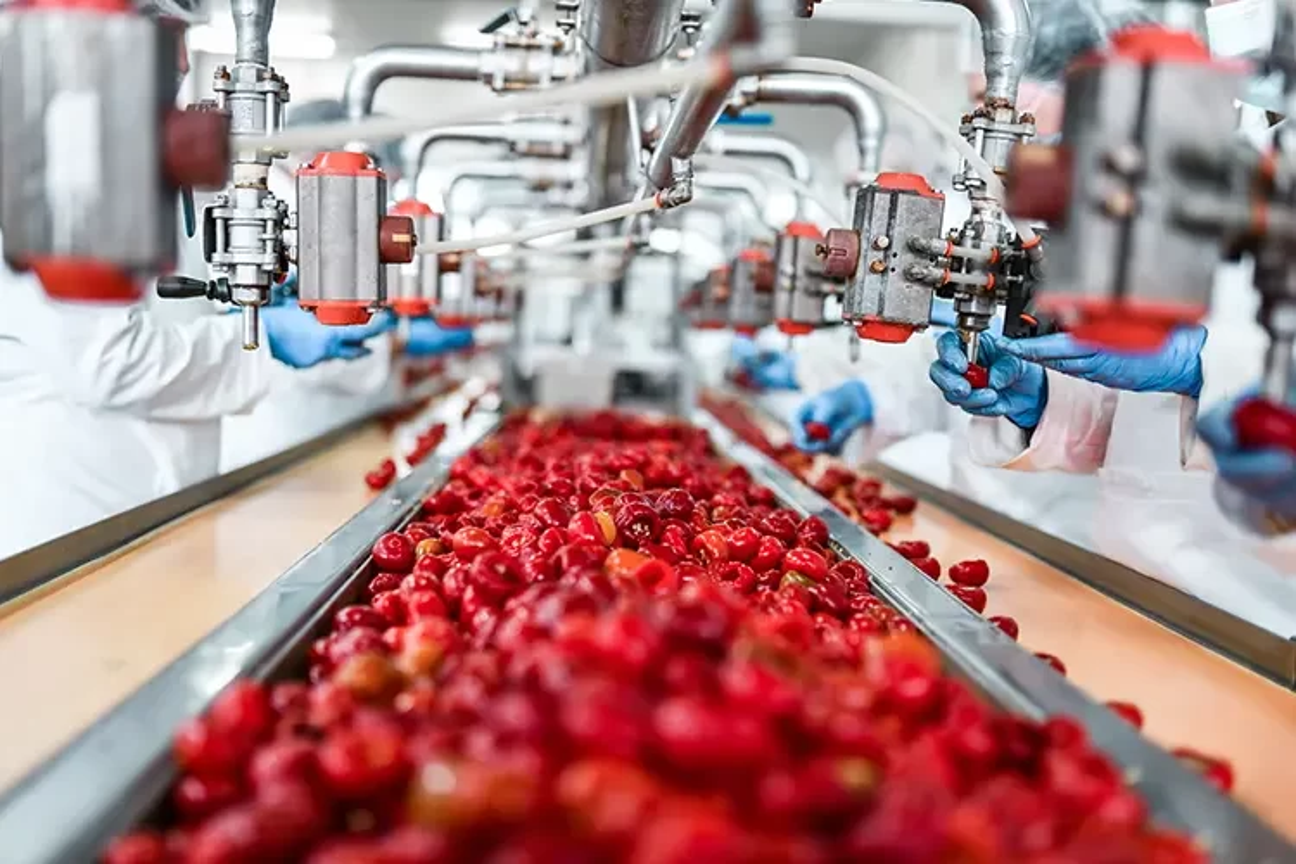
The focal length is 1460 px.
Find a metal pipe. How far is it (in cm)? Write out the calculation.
Position in the image: (488, 135)
Edge pixels: (401, 149), (581, 128)
Span in pixels = √((581 - 401)² + (149 - 128)²) = 181 px
True span ≈ 26.5 cm
Depth = focal length × true span / span in pixels = 1460 × 26.5 / 181 = 213.8 cm
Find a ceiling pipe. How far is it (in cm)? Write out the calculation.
Position in the image: (832, 97)
Edge pixels: (745, 78), (885, 137)
Span in pixels = √((885 - 745)² + (137 - 78)²) = 152 px
True span ≈ 19.0 cm
Depth = focal length × true span / span in pixels = 1460 × 19.0 / 152 = 182.5 cm
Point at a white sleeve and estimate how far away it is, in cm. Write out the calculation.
Position in the image: (144, 358)
Edge pixels: (12, 327), (268, 386)
Span in pixels = √((268 - 12)² + (386 - 327)²) = 263 px
True span ≈ 31.1 cm
Depth = focal length × true span / span in pixels = 1460 × 31.1 / 263 = 172.6 cm
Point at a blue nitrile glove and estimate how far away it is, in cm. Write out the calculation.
Position in the image: (1122, 365)
Edge pixels: (1004, 349), (1200, 368)
Span in pixels = √((1200 - 1004)² + (368 - 349)²) = 197 px
True span ≈ 18.9 cm
Depth = focal length × true span / span in pixels = 1460 × 18.9 / 197 = 140.1 cm
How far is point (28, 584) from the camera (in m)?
1.318
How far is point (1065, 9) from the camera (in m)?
2.012
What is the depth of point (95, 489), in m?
1.747
